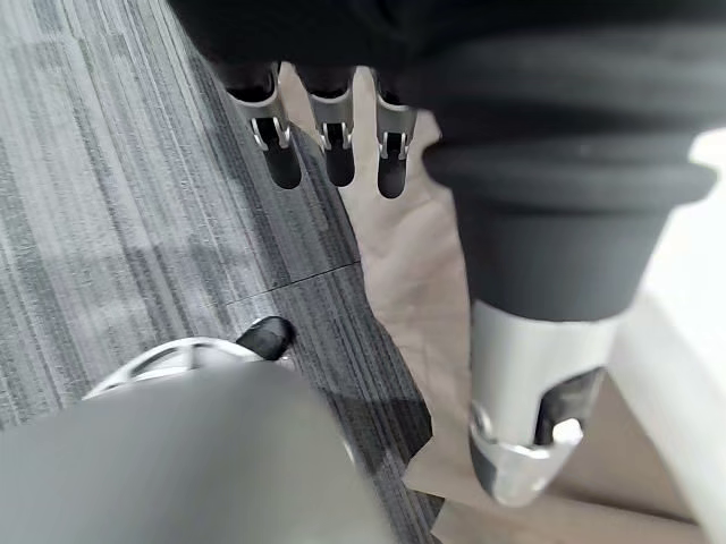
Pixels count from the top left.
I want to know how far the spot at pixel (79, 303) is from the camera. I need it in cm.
~53.1 cm

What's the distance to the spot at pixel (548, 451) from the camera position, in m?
~0.071 m

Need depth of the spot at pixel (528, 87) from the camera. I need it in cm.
~4.4 cm

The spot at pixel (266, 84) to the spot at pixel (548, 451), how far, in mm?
~133 mm

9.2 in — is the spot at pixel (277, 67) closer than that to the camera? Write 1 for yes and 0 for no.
1

